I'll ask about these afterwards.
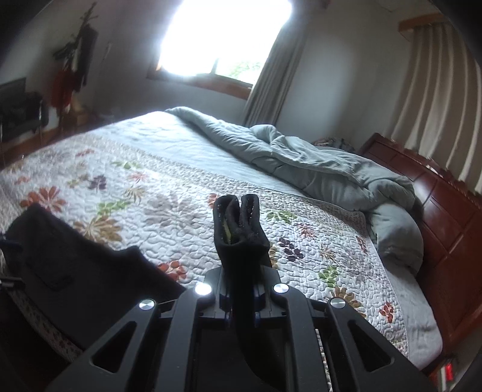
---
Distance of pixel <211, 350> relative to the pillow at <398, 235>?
786mm
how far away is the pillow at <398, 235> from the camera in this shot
559mm
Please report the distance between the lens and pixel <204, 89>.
1811mm
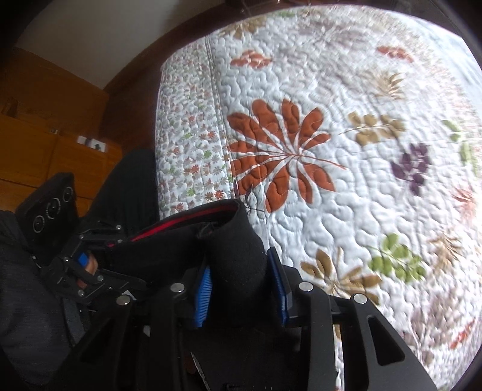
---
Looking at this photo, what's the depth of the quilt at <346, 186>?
203mm
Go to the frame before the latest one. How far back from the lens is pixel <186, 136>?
1124mm
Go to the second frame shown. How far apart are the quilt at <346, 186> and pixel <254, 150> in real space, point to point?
133mm
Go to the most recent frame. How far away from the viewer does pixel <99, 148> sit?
1017mm
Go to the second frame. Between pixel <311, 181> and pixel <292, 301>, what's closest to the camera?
pixel <292, 301>
